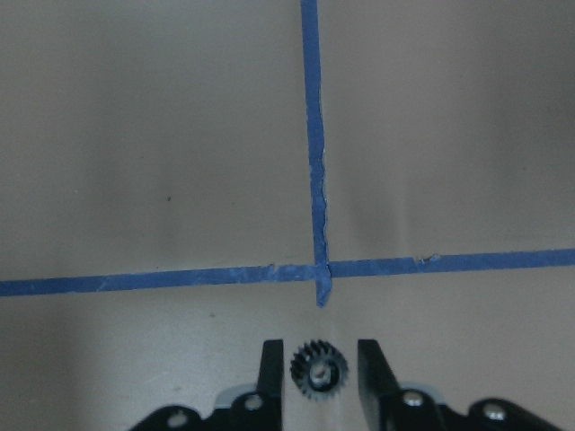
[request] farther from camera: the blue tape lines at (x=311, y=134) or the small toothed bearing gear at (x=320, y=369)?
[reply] the blue tape lines
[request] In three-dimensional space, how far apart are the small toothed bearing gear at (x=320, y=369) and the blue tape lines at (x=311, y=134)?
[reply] approx. 14.6 cm
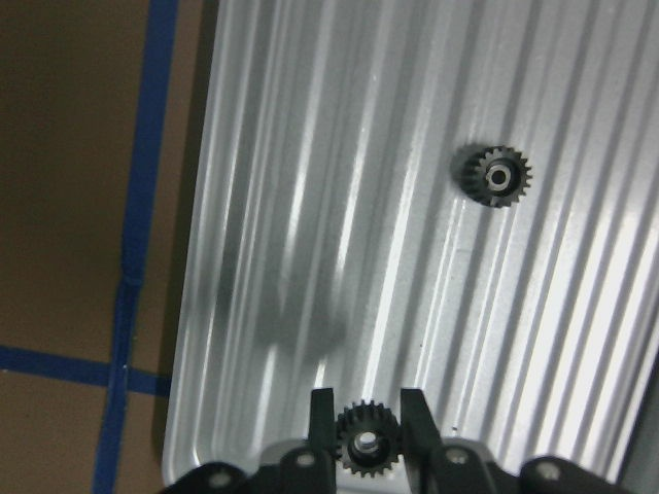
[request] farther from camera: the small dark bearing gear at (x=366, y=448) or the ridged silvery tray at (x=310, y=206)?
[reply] the ridged silvery tray
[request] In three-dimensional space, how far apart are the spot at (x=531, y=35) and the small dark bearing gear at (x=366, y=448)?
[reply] approx. 15.0 cm
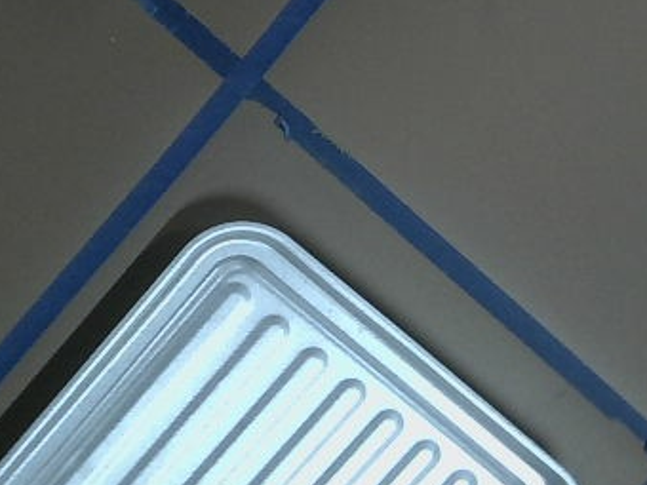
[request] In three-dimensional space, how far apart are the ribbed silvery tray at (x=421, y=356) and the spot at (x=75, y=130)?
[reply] approx. 15.5 cm
